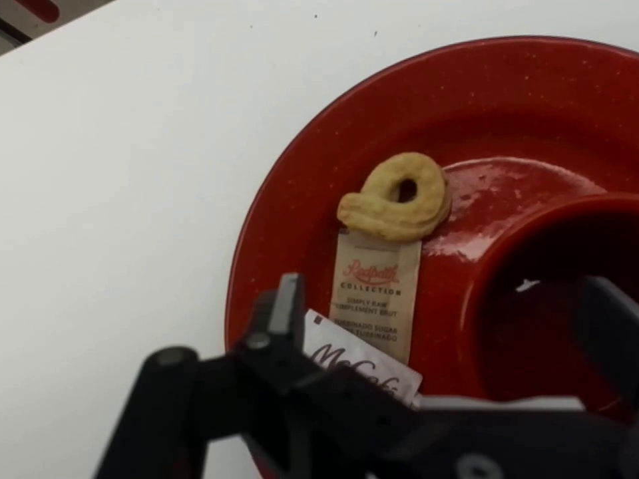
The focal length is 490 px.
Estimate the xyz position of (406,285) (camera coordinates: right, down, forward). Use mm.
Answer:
(42, 22, 236)

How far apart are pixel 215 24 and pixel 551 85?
192 millimetres

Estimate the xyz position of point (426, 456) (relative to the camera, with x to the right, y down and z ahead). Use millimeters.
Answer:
(16, 33, 73)

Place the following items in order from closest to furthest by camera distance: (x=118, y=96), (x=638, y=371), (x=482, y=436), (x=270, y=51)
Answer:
(x=482, y=436)
(x=638, y=371)
(x=270, y=51)
(x=118, y=96)

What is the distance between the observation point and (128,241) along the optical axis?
293 mm

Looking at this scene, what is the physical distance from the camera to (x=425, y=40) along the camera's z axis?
0.841 feet

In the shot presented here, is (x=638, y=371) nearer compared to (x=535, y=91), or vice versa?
(x=638, y=371)

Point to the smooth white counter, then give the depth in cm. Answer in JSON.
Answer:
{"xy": [84, 233], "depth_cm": 30.2}

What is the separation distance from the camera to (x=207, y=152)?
285 millimetres

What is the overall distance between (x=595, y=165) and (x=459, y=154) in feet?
0.203

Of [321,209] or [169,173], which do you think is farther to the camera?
[169,173]

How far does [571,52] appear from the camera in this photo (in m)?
0.213

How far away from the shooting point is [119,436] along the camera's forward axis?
0.086 metres

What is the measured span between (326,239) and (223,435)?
14.0 centimetres

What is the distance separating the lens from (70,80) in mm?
319

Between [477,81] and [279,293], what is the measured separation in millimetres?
151

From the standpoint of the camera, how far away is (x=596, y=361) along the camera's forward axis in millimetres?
142

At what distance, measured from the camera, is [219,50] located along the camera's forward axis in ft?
0.954
